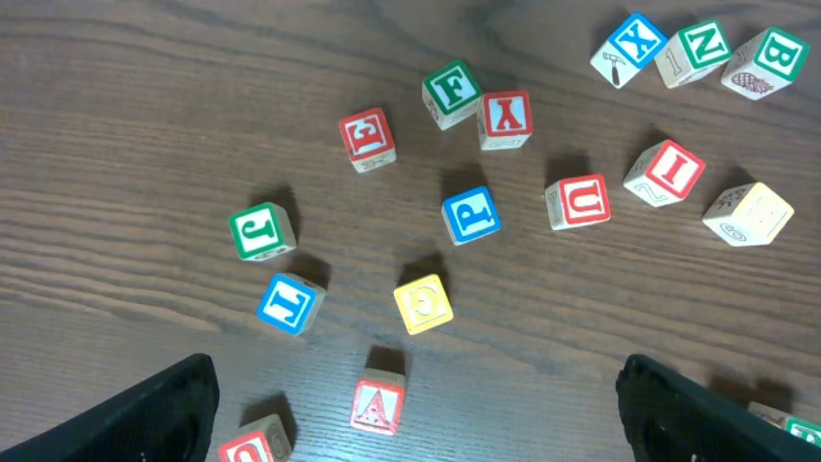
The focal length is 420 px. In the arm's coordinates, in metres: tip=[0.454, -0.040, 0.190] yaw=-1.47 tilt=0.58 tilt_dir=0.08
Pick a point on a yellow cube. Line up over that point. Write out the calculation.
Yellow cube: pixel (420, 295)
Going straight down, the gripper lands at: (407, 317)
Error right in the image ≈ 0.007 m
Error up in the image ≈ 0.013 m
Image right, in the arm's axes = (cos(yaw), sin(yaw)) = (cos(-1.47), sin(-1.47)) = (0.101, -0.995)
Image up, in the arm's axes = (-sin(yaw), cos(yaw)) = (0.995, 0.101)
Move = error right * image right + error up * image up = 0.007 * (0.101, -0.995) + 0.013 * (0.995, 0.101) = (0.014, -0.006) m
New position = tip + move = (0.454, -0.040) + (0.014, -0.006) = (0.468, -0.046) m
Distance to move = sqrt(0.014^2 + (-0.006)^2) = 0.015 m
Lined up before the move (within 0.02 m)? 0.015 < 0.02, so yes
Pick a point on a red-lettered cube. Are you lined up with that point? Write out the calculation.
Red-lettered cube: pixel (363, 127)
Going straight down, the gripper lands at: (407, 317)
Error right in the image ≈ -0.030 m
Error up in the image ≈ 0.122 m
Image right, in the arm's axes = (cos(yaw), sin(yaw)) = (cos(-1.47), sin(-1.47)) = (0.101, -0.995)
Image up, in the arm's axes = (-sin(yaw), cos(yaw)) = (0.995, 0.101)
Move = error right * image right + error up * image up = -0.030 * (0.101, -0.995) + 0.122 * (0.995, 0.101) = (0.118, 0.042) m
New position = tip + move = (0.454, -0.040) + (0.118, 0.042) = (0.572, 0.002) m
Distance to move = sqrt(0.118^2 + 0.042^2) = 0.125 m
Lined up (within 0.02 m)? 0.125 >= 0.02, so no
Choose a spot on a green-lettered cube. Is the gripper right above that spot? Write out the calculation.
Green-lettered cube: pixel (261, 223)
Going straight down, the gripper lands at: (407, 317)
Error right in the image ≈ -0.095 m
Error up in the image ≈ 0.058 m
Image right, in the arm's axes = (cos(yaw), sin(yaw)) = (cos(-1.47), sin(-1.47)) = (0.101, -0.995)
Image up, in the arm's axes = (-sin(yaw), cos(yaw)) = (0.995, 0.101)
Move = error right * image right + error up * image up = -0.095 * (0.101, -0.995) + 0.058 * (0.995, 0.101) = (0.048, 0.100) m
New position = tip + move = (0.454, -0.040) + (0.048, 0.100) = (0.502, 0.060) m
Distance to move = sqrt(0.048^2 + 0.100^2) = 0.111 m
Lined up (within 0.02 m)? 0.111 >= 0.02, so no
